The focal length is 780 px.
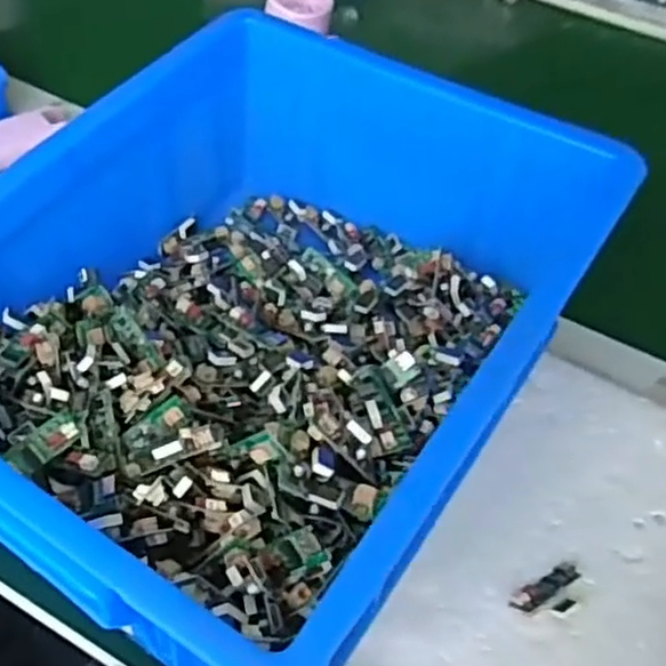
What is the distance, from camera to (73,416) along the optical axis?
1.083ft

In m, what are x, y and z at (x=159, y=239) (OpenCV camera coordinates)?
(-0.118, -0.062, 0.512)

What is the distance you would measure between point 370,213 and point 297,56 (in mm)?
113

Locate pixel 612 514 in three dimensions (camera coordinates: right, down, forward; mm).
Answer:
(147, 100, 445)

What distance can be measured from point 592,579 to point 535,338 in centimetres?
14.8

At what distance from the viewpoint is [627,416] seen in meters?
0.492

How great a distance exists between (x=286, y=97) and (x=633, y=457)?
12.02 inches

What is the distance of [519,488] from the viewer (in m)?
0.443

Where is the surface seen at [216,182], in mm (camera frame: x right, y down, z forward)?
(-85, -105, 551)

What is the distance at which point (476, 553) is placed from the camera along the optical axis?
1.370 feet

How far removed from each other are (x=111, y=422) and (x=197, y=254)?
192 mm

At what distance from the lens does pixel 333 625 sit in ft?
0.862

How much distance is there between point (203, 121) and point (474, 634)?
34.4 cm

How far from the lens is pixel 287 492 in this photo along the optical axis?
1.038 ft

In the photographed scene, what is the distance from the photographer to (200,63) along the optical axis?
1.563 feet

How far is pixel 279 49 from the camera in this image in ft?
1.644

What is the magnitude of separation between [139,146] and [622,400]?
32.6cm

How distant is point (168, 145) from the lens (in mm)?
484
